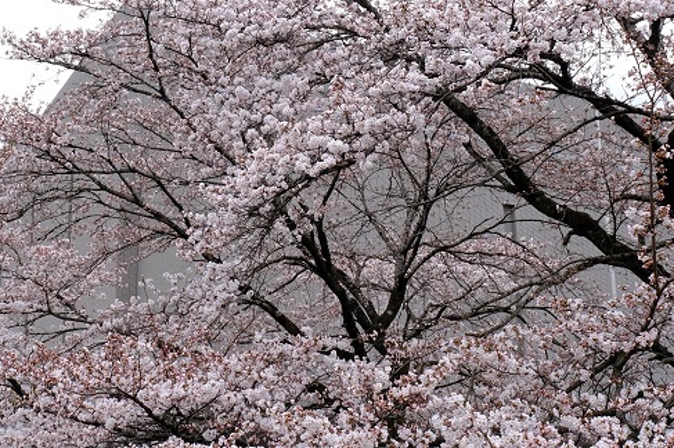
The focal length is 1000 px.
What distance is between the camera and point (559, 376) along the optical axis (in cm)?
806

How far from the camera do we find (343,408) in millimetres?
7799

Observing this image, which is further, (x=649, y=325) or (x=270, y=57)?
(x=270, y=57)

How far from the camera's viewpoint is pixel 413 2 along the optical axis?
27.9 ft

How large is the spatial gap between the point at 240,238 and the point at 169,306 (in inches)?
125

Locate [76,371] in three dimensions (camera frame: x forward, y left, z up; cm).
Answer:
(794, 206, -117)

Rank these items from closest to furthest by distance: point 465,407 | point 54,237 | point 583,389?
point 465,407 < point 583,389 < point 54,237

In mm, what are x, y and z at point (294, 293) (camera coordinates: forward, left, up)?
(15321, 658, -1070)

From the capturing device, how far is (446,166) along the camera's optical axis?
12106 mm

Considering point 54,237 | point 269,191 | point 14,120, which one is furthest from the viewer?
point 54,237

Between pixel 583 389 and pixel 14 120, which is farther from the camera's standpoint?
pixel 14 120

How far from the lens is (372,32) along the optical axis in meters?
8.52

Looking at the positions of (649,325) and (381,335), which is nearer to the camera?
(649,325)

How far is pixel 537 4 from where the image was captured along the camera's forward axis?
25.4ft

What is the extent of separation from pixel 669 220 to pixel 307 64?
390 cm

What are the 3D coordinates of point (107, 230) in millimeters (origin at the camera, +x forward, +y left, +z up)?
(13507, 3099, -83)

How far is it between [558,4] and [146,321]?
5.69 meters

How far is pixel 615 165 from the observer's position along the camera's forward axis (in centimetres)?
1059

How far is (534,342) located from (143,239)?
5.69 metres

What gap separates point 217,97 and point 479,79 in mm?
3015

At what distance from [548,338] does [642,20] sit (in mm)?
2692

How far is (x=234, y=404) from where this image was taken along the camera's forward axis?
329 inches

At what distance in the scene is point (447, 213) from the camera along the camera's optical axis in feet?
38.1
